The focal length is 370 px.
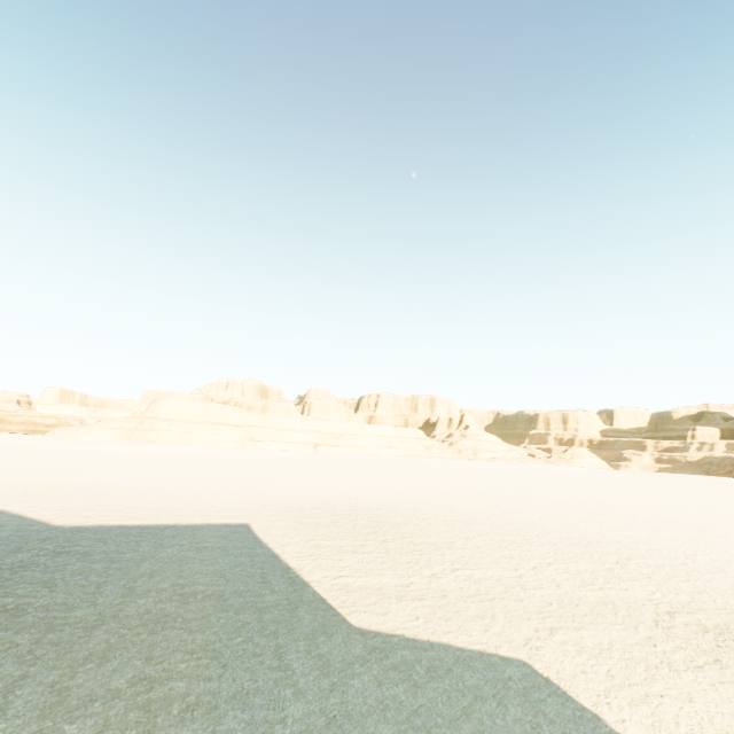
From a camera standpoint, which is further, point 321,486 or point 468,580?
point 321,486

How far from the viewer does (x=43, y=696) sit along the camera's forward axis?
16.6 ft

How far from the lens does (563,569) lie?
1191 centimetres

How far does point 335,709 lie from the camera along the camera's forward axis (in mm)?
5141

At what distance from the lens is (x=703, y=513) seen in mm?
26688

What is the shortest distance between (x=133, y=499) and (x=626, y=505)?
111 feet

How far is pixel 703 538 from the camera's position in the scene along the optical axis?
17984mm

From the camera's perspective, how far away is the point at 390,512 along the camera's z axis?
19.9 m

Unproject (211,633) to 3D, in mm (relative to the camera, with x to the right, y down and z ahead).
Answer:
(-2911, 4995, 6875)

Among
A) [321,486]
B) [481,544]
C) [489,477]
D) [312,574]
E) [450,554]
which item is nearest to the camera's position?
[312,574]

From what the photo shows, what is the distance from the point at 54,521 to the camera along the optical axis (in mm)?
13977

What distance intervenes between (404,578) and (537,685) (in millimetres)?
4710

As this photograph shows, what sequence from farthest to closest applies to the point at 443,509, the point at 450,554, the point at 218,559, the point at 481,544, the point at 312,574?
the point at 443,509
the point at 481,544
the point at 450,554
the point at 218,559
the point at 312,574

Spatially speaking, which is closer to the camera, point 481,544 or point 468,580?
point 468,580

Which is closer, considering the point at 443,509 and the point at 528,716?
the point at 528,716

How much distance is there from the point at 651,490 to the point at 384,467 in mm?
32809

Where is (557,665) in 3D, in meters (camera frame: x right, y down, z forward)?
(3.39, 5.30, 6.52)

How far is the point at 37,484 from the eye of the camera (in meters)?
21.8

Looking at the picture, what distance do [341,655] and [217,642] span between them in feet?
7.35

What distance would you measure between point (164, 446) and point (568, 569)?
62.3 meters

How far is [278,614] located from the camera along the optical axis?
7777 mm

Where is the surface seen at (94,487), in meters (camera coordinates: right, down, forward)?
(-16.18, 7.19, 21.80)

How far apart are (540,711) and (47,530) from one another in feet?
50.9
